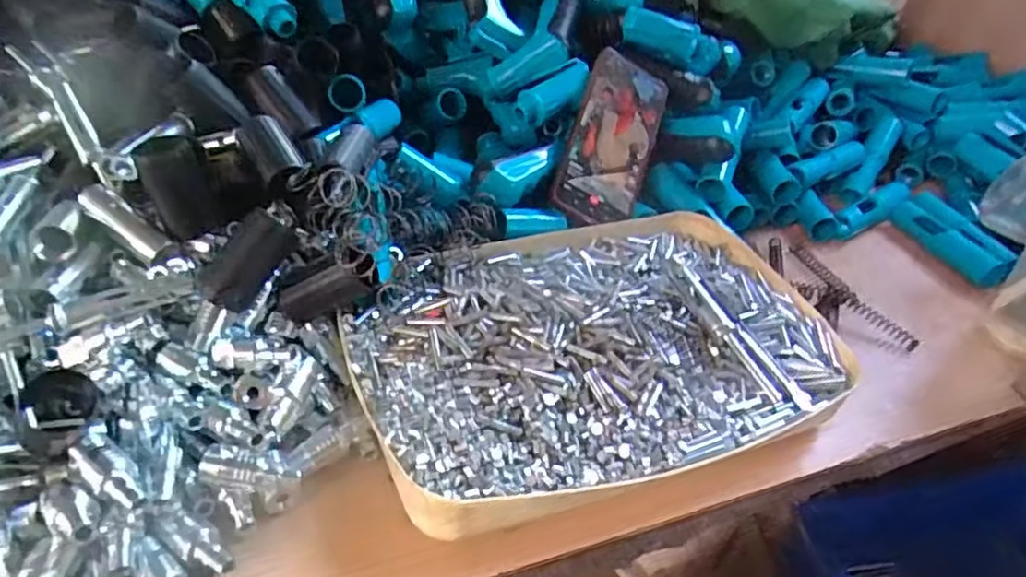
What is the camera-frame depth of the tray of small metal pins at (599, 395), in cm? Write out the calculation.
Edges: (382, 455), (821, 314)
Real size across the view ≈ 32.7 cm
Size in pixels = √((821 - 382)² + (455 - 314)²) = 461 px
Focal length ≈ 650 px
Distance from the camera = focal length × real size / size in pixels = 650 × 32.7 / 461 = 46.1 cm
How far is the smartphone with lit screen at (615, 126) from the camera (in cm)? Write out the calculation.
Edges: (632, 61), (574, 227)
Real size across the view ≈ 15.7 cm
Size in pixels = √((632 - 574)² + (227 - 61)²) = 176 px
Distance from the camera = focal length × real size / size in pixels = 650 × 15.7 / 176 = 58.0 cm
